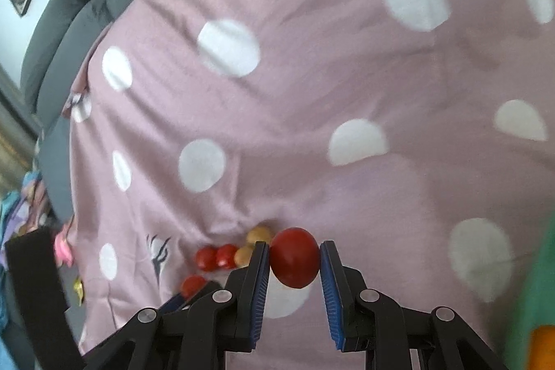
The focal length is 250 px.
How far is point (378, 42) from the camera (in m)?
0.209
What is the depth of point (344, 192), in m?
0.238
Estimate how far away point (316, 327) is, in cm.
18.8
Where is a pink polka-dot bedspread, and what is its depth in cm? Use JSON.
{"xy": [401, 81], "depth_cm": 23.3}
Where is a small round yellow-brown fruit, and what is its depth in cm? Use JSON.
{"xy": [242, 256], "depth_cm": 25.1}
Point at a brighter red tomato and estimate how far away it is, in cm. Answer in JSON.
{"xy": [294, 249], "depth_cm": 11.2}
